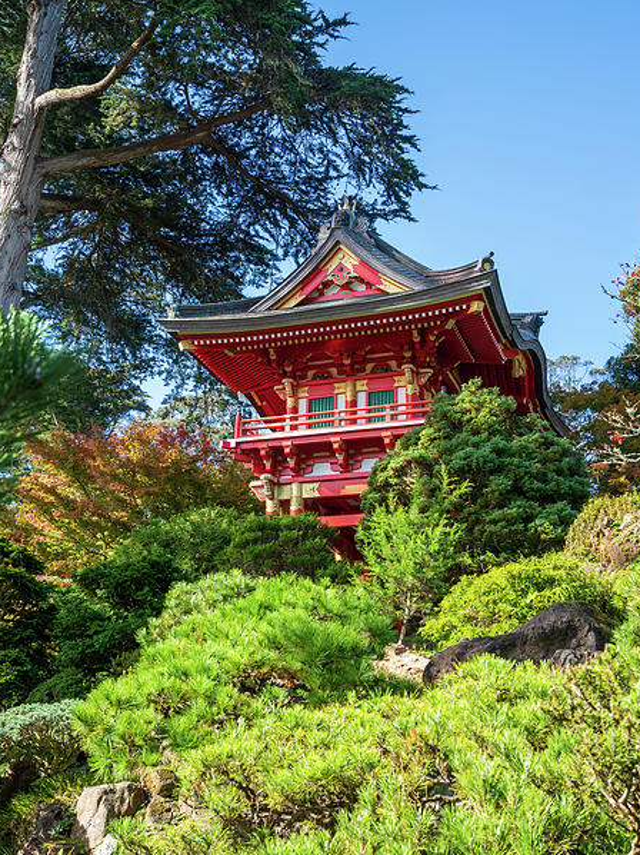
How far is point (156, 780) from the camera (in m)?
4.668
